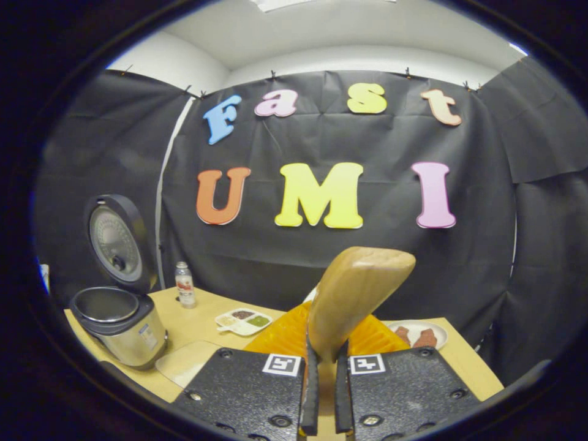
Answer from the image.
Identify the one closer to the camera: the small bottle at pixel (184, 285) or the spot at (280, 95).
the small bottle at pixel (184, 285)
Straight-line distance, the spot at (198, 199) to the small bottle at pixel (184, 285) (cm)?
I get 51.6 centimetres.
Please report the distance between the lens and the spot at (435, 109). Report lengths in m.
Approximately 0.642 metres.
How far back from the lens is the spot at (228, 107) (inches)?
Approximately 38.0 inches.
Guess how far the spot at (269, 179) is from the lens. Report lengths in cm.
I'd say 84.5 centimetres.
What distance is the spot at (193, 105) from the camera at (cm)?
Somewhere near 99.4 centimetres.
